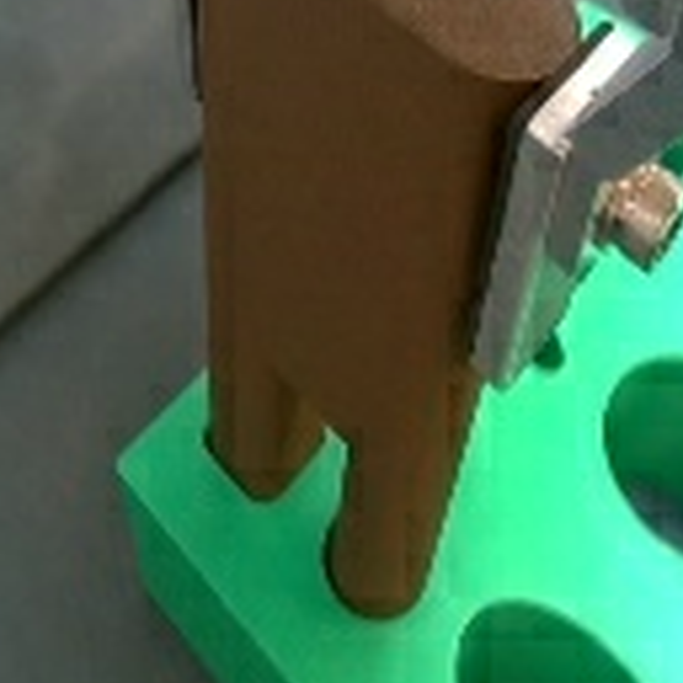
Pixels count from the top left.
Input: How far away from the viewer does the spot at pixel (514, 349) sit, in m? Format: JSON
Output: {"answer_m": 0.133}
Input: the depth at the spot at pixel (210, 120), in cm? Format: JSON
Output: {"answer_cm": 15.9}
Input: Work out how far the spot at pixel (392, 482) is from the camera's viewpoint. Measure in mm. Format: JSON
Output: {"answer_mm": 171}
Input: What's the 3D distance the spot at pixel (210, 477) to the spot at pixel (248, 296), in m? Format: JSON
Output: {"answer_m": 0.060}
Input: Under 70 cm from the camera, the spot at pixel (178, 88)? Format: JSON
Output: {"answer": true}
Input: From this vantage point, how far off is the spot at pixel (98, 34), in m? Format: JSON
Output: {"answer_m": 0.341}
